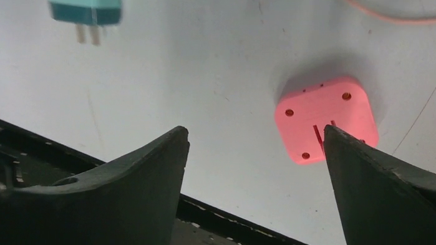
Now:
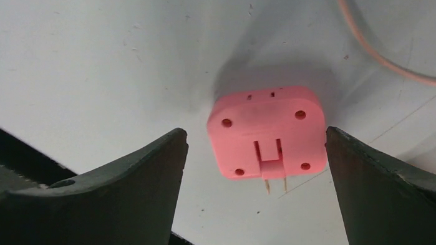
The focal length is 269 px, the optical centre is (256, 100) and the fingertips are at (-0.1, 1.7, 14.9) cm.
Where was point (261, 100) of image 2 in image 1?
[313, 90]
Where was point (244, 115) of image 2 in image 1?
[301, 104]
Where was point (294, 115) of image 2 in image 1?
[341, 97]
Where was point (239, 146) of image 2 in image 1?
[302, 132]
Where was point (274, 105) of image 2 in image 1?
[324, 92]
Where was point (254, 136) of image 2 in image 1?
[312, 121]
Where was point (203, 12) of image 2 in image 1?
[254, 49]
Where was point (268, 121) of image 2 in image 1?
[322, 106]
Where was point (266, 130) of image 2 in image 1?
[321, 114]
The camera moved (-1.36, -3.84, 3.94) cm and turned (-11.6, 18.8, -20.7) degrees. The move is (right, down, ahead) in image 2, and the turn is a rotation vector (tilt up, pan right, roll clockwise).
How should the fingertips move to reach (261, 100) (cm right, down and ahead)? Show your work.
Same point in image 1: (313, 90)
Lens distortion: small
Corrected for the turn = (313, 90) rotated by (11.6, -18.8, 20.7) degrees = (235, 41)
Parallax in y = 41 − 100 = -59 px
Pixels from centre = 41 − 100 = -59 px
Depth = (focal length × move down − pixels from centre × move ahead) ÷ parallax = (269 × (-3.84) − (-59) × 3.94) ÷ (-59) = (-1032.96 − (-232.46)) ÷ (-59) = -800.5 ÷ (-59) = 13.6 cm
Right of the camera = (x − centre x) × depth ÷ focal length = (261 − 256) × 13.6 ÷ 269 = 0.3 cm
Down from the camera = (y − centre y) × depth ÷ focal length = (100 − 100) × 13.6 ÷ 269 = 0.0 cm
From the fingertips = (right, down, depth) − fingertips = (0.3, 0.0, 13.6) − (-0.1, 1.7, 14.9) = (0.4, -1.7, -1.3) cm
Would closing now pinch that exact spot? no
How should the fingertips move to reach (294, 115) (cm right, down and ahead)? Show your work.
Same point in image 1: (341, 97)
Lens distortion: small
Corrected for the turn = (341, 97) rotated by (11.6, -18.8, 20.7) degrees = (258, 58)
Parallax in y = 58 − 115 = -57 px
Pixels from centre = 58 − 100 = -42 px
Depth = (focal length × move down − pixels from centre × move ahead) ÷ parallax = (269 × (-3.84) − (-42) × 3.94) ÷ (-57) = (-1032.96 − (-165.48)) ÷ (-57) = -867.48 ÷ (-57) = 15.2 cm
Right of the camera = (x − centre x) × depth ÷ focal length = (294 − 256) × 15.2 ÷ 269 = 2.1 cm
Down from the camera = (y − centre y) × depth ÷ focal length = (115 − 100) × 15.2 ÷ 269 = 0.8 cm
From the fingertips = (right, down, depth) − fingertips = (2.1, 0.8, 15.2) − (-0.1, 1.7, 14.9) = (2.2, -0.9, 0.3) cm
Would closing now pinch that exact spot? maybe
